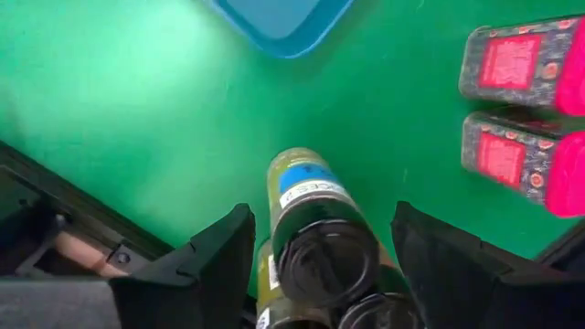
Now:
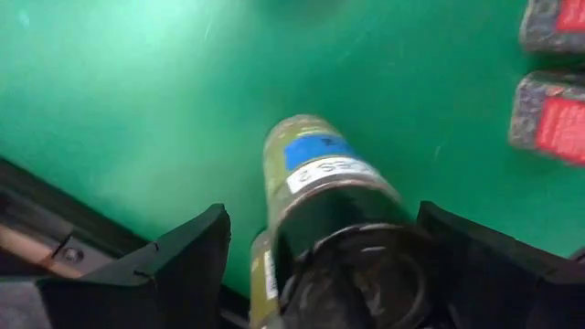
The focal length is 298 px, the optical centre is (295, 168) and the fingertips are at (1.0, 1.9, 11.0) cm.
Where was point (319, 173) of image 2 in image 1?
[298, 192]
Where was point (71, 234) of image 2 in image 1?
[122, 242]
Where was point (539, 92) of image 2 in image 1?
[477, 129]
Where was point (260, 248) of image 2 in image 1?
[264, 253]
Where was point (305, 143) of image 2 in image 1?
[292, 171]
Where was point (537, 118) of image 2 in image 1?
[477, 148]
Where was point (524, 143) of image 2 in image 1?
[472, 167]
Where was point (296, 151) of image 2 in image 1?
[286, 177]
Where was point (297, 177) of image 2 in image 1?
[285, 197]
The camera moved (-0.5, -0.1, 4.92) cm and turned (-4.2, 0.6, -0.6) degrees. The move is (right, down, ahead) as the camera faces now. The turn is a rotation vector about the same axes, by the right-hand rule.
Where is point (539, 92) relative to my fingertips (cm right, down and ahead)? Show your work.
Match in image 1: (477, 129)
Lens distortion: small
Corrected for the turn = (477, 129) rotated by (4.2, -0.6, 0.6) degrees = (475, 109)
Parallax in x = 475 - 539 = -64 px
Pixels from centre = 475 - 295 = 180 px
Depth = (focal length * move right - pixels from centre * move ahead) / parallax = (298 * (-0.5) - 180 * 4.92) / (-64) = (-149 - 885.6) / (-64) = -1034.6 / (-64) = 16.2 cm
Right of the camera ~ 13.5 cm
Down from the camera ~ -4.2 cm
Offset = (right, down, depth) - fingertips = (13.5, -4.2, 16.2) - (1.0, 1.9, 11.0) = (12.5, -6.1, 5.2) cm
Between the fingers? no
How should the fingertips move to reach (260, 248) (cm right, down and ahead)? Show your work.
Match in image 1: (264, 253)
Lens distortion: small
Corrected for the turn = (264, 253) rotated by (4.2, -0.6, 0.6) degrees = (261, 230)
Parallax in y = 230 - 248 = -18 px
Pixels from centre = 230 - 168 = 62 px
Depth = (focal length * move down - pixels from centre * move ahead) / parallax = (298 * (-0.1) - 62 * 4.92) / (-18) = (-29.8 - 305.04) / (-18) = -334.84 / (-18) = 18.6 cm
Right of the camera = (x - centre x) * depth / focal length = (260 - 295) * 18.6 / 298 = -2.2 cm
Down from the camera = (y - centre y) * depth / focal length = (248 - 168) * 18.6 / 298 = 5.0 cm
Offset = (right, down, depth) - fingertips = (-2.2, 5.0, 18.6) - (1.0, 1.9, 11.0) = (-3.2, 3.1, 7.6) cm
Between the fingers? no
